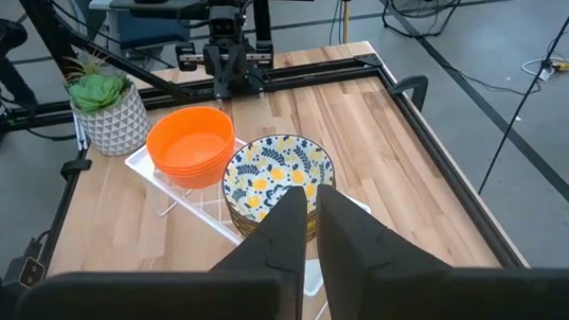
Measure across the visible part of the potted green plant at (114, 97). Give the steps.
True span ≈ 12.7 cm
Opposite edges: (77, 118), (135, 87)
Span in pixels = √((135 - 77)² + (118 - 87)²) = 66 px
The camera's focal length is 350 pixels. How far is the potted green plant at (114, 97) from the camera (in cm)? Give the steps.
Depth = focal length · true span / span in pixels = 350 · 12.7 / 66 = 67.3 cm
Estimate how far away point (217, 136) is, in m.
0.526
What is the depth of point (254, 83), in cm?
85.4
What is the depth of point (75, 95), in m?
0.662
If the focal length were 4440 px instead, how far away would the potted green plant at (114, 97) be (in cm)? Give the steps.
Depth = focal length · true span / span in pixels = 4440 · 12.7 / 66 = 854.4 cm
